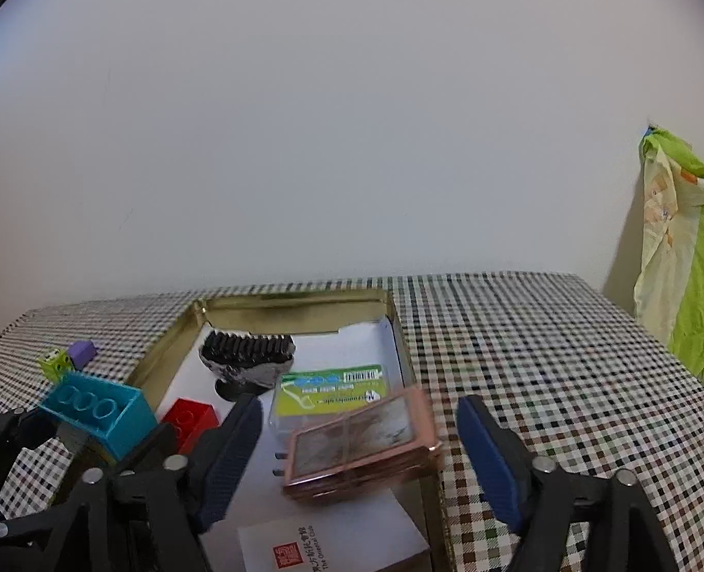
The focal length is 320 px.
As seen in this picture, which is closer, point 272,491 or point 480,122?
point 272,491

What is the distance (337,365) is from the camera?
254mm

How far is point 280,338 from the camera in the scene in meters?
0.227

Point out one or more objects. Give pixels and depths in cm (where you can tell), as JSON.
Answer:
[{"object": "pink case", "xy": [362, 441]}, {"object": "tin", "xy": [298, 309], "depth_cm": 28.8}]

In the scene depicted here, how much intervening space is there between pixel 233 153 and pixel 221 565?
415mm

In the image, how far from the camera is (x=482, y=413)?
0.093 metres

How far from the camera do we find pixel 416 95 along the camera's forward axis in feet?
1.085

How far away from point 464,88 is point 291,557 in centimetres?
45.2

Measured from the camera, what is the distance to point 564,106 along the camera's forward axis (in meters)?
0.317

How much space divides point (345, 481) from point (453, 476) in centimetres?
8.5

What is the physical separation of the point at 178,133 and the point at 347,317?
1.097 feet

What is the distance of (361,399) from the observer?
0.182 meters

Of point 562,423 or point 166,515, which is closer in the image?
point 166,515

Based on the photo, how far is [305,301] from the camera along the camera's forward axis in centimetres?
28.6

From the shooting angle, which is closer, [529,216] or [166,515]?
[166,515]

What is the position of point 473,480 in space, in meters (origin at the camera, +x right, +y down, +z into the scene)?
(0.073, 0.114, 0.155)

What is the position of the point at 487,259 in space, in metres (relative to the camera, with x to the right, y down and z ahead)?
(0.191, -0.040, 0.423)

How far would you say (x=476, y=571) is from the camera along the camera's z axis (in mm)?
101
